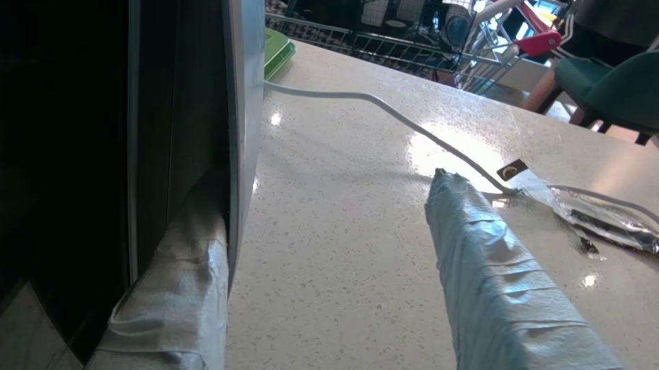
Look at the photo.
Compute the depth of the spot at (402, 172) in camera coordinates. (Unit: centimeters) about 51.0 centimeters
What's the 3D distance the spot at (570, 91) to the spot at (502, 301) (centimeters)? about 252.9 centimeters
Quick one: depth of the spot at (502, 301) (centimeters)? about 8.4 centimeters
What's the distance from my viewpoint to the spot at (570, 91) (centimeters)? about 228.2 centimeters
